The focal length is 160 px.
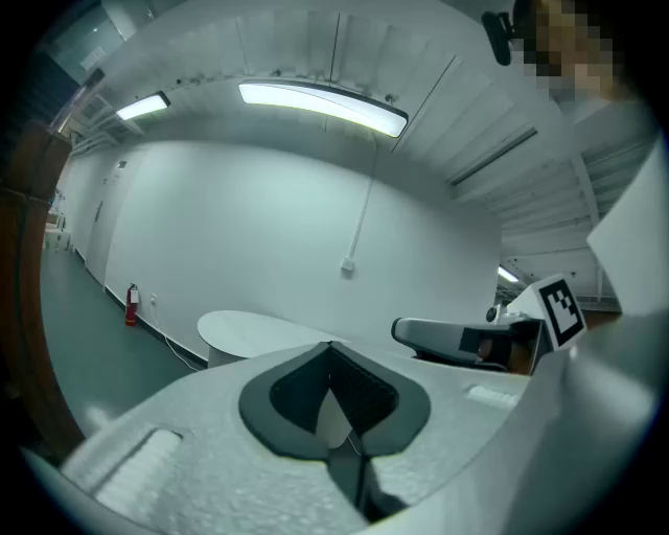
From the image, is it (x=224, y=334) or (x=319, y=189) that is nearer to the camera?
(x=224, y=334)

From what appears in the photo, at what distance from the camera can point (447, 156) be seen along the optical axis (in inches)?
46.47

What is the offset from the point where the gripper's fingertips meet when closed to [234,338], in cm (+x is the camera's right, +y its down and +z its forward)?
(-51.5, 31.9, 57.8)

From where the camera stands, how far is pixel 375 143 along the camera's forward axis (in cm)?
134.9

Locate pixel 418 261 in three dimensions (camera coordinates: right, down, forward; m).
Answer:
(0.794, -0.037, 1.366)

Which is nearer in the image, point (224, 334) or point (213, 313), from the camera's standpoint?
point (224, 334)

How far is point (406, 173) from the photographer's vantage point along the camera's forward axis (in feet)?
4.563

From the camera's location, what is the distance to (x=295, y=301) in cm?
123.0

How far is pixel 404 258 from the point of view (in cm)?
134.9

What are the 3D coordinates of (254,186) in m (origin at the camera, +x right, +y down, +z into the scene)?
(-0.701, -0.704, 1.225)

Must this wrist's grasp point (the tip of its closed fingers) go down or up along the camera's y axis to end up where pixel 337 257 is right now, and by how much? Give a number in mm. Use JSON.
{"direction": "up", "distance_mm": 120}

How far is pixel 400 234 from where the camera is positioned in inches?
53.32

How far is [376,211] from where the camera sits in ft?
4.380

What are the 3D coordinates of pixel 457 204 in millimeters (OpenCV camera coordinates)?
(1416, -705, 1463)

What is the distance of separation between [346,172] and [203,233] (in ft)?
4.630

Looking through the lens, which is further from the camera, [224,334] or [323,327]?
[323,327]

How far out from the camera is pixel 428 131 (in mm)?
1014

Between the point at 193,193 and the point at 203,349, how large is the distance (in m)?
1.491

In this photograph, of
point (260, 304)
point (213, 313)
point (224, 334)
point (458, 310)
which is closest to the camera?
point (224, 334)

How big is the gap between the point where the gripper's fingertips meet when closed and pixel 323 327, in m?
1.230

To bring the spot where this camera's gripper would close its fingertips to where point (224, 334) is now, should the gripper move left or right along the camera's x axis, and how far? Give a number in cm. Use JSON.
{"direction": "left", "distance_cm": 56.8}

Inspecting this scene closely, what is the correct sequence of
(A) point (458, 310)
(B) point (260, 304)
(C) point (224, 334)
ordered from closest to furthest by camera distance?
(C) point (224, 334) → (B) point (260, 304) → (A) point (458, 310)

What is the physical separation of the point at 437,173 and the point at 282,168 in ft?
5.433

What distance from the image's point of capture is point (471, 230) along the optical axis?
1.477 meters

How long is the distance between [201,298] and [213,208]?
814mm

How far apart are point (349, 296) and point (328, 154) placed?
1.326 metres

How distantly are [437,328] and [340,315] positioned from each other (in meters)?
1.214
